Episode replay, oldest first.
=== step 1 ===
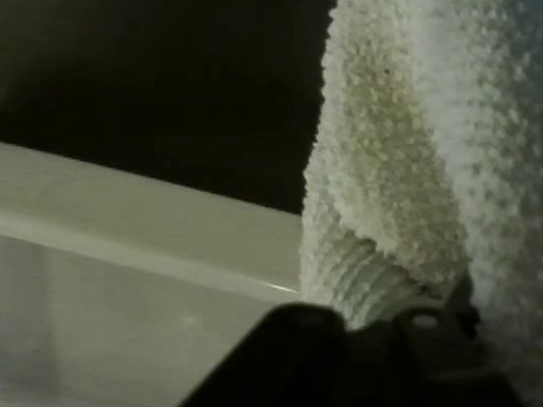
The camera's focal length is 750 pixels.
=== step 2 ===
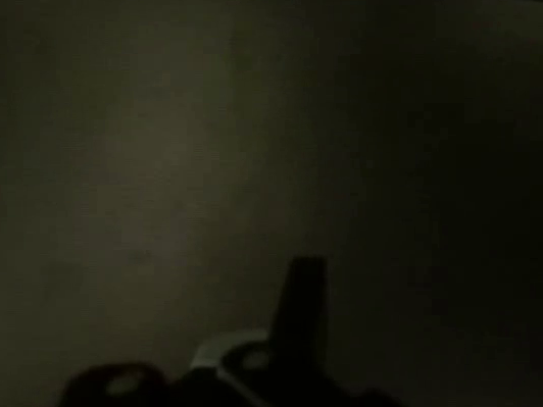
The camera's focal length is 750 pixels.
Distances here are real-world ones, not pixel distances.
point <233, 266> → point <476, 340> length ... 17 cm
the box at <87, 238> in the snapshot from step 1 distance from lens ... 37 cm
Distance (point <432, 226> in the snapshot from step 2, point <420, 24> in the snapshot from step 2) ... 12 cm
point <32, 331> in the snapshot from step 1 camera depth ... 58 cm
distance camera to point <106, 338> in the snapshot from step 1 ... 56 cm
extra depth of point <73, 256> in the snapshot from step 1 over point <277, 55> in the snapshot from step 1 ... 12 cm
